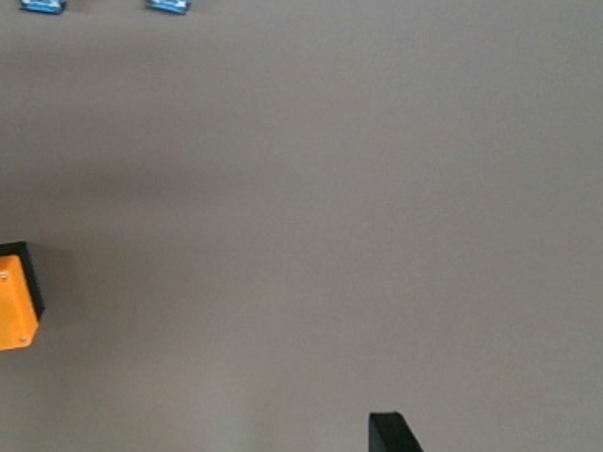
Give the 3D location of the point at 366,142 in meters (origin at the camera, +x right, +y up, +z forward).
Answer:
(0.058, 0.079, 0.606)

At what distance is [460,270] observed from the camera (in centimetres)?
67.4

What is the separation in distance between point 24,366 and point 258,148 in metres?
0.333

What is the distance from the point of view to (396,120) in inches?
23.70

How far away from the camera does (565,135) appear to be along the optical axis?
2.080 ft

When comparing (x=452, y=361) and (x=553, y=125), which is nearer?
(x=553, y=125)

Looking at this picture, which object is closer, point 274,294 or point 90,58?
point 90,58

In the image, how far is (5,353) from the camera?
635 mm

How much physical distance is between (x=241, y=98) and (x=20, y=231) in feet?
0.806

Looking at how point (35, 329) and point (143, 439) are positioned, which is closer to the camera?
point (35, 329)

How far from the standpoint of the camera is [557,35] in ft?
1.952

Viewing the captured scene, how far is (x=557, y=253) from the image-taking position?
684 mm

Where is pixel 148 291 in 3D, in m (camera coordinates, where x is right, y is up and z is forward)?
(-0.153, -0.065, 0.632)

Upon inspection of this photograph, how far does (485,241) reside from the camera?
2.184 feet

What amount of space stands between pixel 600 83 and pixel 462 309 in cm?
25.4

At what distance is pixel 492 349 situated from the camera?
0.718 meters

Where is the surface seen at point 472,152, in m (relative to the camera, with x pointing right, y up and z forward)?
(0.159, 0.071, 0.626)

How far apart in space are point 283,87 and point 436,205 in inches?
7.52

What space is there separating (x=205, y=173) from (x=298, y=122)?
0.322 ft

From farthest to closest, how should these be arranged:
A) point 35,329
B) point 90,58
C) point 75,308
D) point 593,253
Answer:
point 593,253
point 75,308
point 35,329
point 90,58

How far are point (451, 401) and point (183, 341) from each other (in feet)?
0.992

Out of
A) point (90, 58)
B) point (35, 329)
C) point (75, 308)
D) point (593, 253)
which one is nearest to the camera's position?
point (90, 58)

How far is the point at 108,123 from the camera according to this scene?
56.2cm
